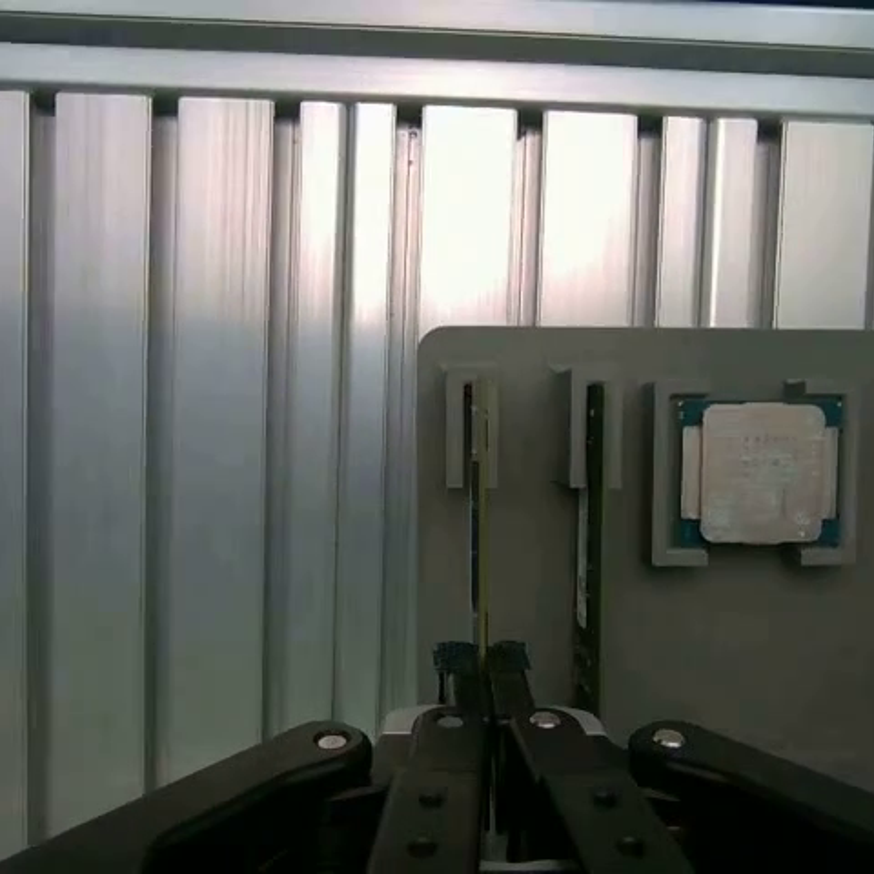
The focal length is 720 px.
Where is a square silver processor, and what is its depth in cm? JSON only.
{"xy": [765, 483], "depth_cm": 22.0}
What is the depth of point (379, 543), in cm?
24.1
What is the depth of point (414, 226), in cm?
23.9
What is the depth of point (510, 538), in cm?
23.2
